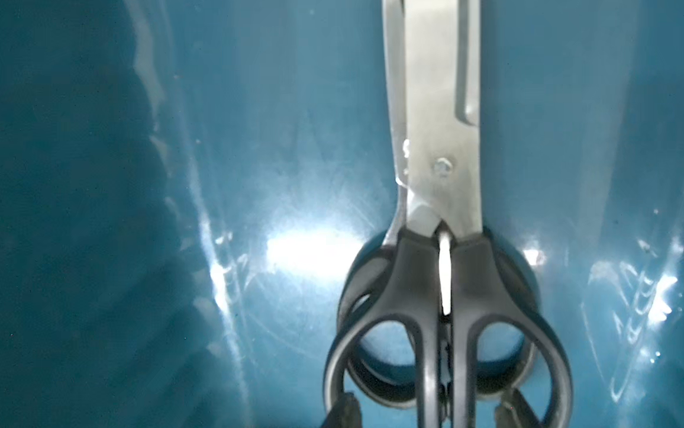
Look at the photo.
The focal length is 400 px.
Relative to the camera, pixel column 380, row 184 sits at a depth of 4 inches.
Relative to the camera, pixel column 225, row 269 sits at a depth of 5 inches.
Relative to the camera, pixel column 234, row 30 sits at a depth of 4 inches.
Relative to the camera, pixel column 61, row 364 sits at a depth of 4 inches.
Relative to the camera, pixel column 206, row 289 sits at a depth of 5 inches.
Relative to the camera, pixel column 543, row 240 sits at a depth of 4 inches.
